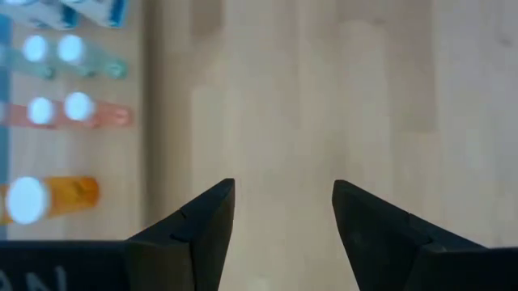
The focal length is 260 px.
Input: Judging by the camera image, is 'the gripper is not to the right of the white-capped bottle at 79,52' true or false?
Output: false
Input: Suppose the white-capped bottle at 79,52 is slid to the right in the camera's view while the gripper stays still. Relative to the gripper, is the white-capped bottle at 79,52 moving toward it or away from it?
Output: toward it
Input: Is the smooth white cap at 42,107 more or less of a hazard to an arm working on the left side of the view than to one on the right?
Output: more
Input: Suppose someone pokes the smooth white cap at 42,107 so it slides right in the picture; does it go toward the centre or away from the centre of the frame?
Output: toward the centre
